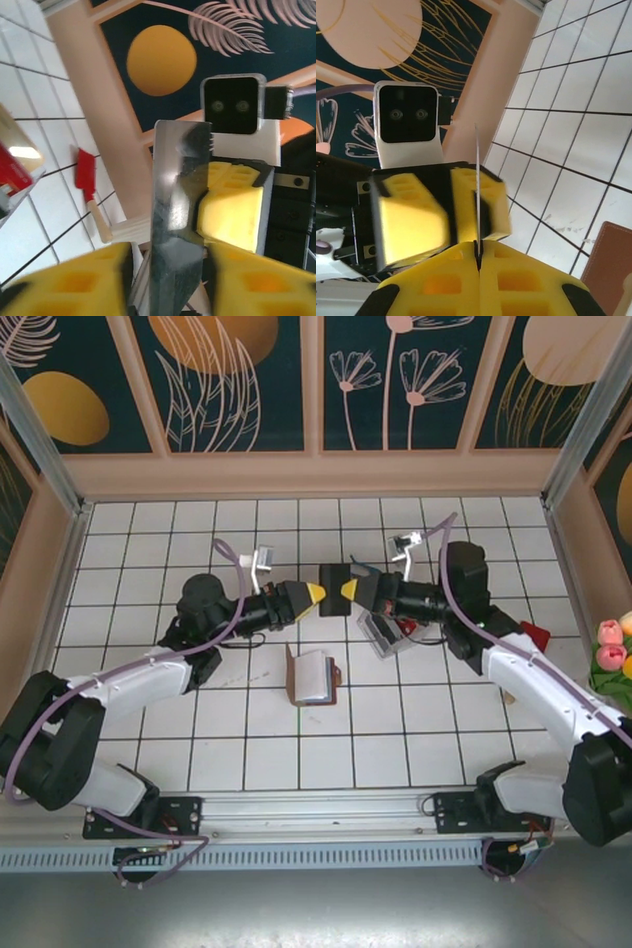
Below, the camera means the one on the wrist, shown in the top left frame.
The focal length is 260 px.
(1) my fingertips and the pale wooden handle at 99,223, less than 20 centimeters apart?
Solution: nope
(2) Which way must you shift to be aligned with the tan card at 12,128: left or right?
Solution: left
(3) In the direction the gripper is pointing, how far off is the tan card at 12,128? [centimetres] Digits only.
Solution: 21
